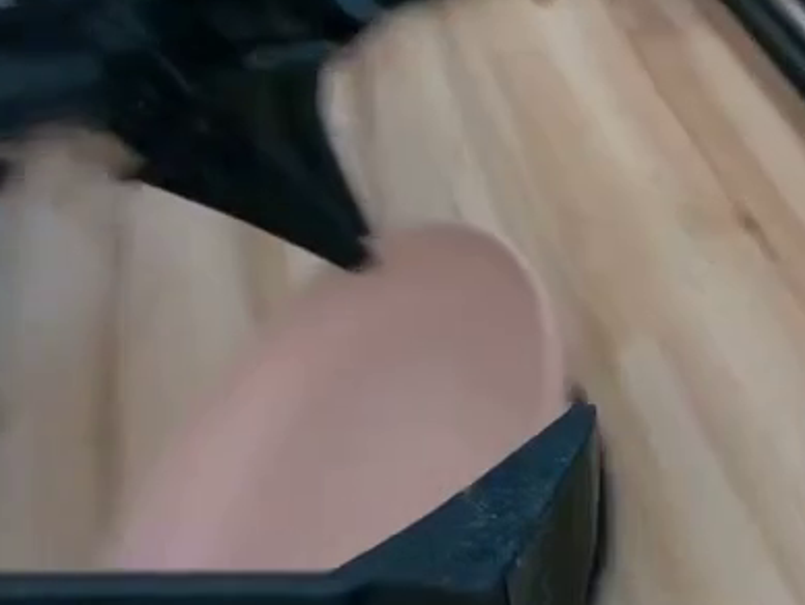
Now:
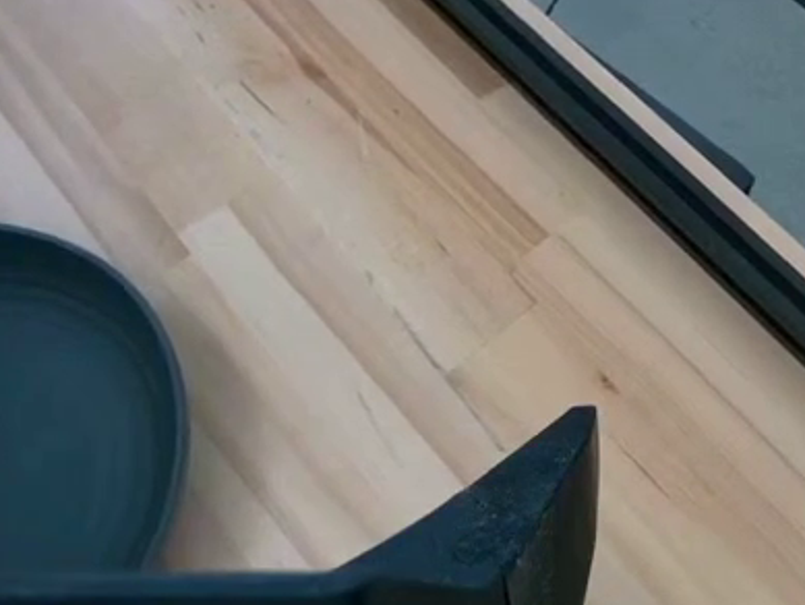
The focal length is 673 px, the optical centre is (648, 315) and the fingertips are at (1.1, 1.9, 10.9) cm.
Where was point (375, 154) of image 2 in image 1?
[787, 301]
